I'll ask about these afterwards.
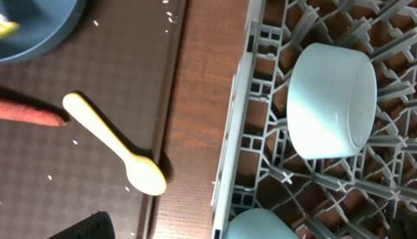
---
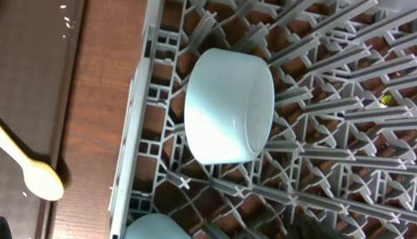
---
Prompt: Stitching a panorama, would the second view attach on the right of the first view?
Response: yes

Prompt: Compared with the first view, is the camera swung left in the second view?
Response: no

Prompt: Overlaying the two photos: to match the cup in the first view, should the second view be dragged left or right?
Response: right

